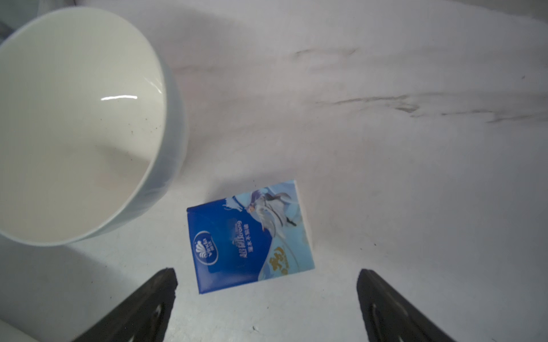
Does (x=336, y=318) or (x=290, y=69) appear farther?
(x=290, y=69)

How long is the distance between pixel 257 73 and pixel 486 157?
18.0 centimetres

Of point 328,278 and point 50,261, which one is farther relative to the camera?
point 50,261

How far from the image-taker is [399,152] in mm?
142

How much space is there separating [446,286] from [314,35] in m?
0.20

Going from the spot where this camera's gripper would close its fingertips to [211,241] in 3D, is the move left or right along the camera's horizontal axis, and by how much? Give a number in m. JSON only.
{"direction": "left", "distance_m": 0.032}

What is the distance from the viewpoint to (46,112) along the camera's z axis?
0.13m

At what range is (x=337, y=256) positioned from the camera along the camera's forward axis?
13.7 centimetres

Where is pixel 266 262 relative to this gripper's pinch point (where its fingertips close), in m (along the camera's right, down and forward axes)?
(-0.001, -0.003, 0.012)

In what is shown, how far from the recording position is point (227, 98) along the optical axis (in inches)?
6.32

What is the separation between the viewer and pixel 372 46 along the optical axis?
0.15 m

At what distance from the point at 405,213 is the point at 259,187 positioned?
10.6cm

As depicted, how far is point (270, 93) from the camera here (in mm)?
157

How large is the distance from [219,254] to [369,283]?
7.8cm

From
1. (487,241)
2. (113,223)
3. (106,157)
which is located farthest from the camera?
(106,157)

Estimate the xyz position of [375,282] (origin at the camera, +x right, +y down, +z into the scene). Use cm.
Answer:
(4.9, 4.7, 8.7)

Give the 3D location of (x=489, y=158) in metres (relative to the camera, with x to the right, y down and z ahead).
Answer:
(0.159, -0.009, 0.136)

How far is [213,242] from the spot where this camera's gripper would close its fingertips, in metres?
0.04

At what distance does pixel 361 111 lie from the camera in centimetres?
14.9

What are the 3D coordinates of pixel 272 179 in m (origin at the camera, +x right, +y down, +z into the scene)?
(0.004, 0.006, 0.148)

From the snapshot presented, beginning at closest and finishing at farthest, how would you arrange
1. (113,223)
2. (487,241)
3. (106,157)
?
1. (113,223)
2. (487,241)
3. (106,157)

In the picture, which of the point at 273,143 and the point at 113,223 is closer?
the point at 113,223

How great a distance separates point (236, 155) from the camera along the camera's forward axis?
0.15m

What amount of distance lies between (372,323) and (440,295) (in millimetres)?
81

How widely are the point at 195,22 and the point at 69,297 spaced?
0.24m

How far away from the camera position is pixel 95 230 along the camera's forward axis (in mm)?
85

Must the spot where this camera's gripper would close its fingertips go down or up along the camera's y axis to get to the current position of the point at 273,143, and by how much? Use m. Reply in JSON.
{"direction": "up", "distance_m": 0.071}
